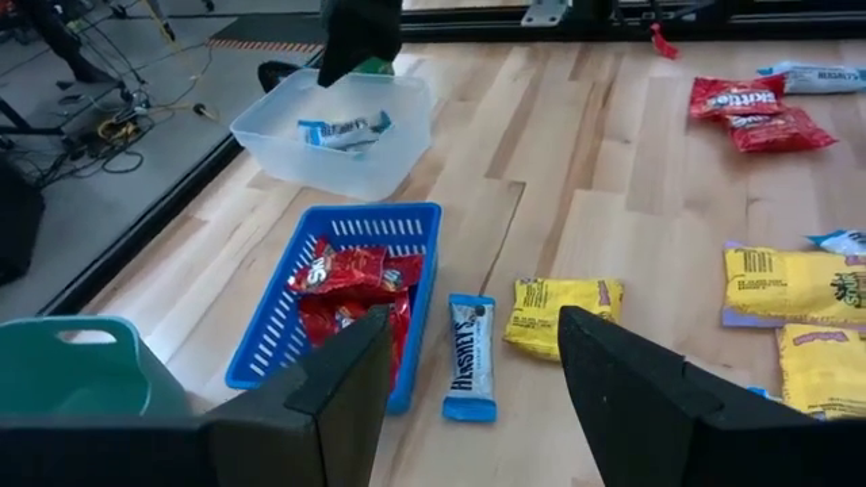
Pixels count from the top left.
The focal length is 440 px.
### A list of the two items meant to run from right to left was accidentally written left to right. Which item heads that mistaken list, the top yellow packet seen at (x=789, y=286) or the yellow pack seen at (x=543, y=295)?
the yellow pack

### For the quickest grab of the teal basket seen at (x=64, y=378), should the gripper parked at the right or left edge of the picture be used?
left

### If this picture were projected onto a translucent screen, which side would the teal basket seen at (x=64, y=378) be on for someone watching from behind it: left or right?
right

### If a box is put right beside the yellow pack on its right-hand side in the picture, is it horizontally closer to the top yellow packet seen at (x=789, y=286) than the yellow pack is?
yes

